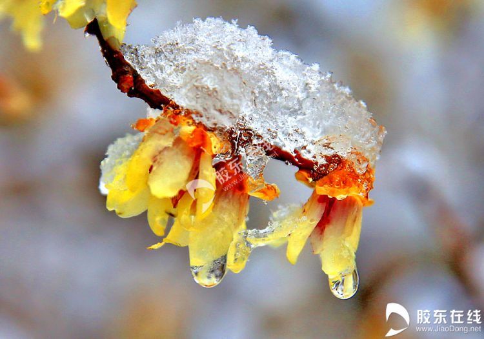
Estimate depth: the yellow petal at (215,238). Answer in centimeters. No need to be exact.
10 centimetres
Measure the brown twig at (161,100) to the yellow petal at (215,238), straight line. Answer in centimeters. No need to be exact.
2 centimetres
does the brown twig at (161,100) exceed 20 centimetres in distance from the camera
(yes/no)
No
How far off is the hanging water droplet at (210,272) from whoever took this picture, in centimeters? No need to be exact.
10 centimetres
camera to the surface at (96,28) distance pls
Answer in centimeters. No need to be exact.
9 centimetres
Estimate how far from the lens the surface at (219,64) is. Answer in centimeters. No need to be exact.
10 centimetres
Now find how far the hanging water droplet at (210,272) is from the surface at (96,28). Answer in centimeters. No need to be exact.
4 centimetres
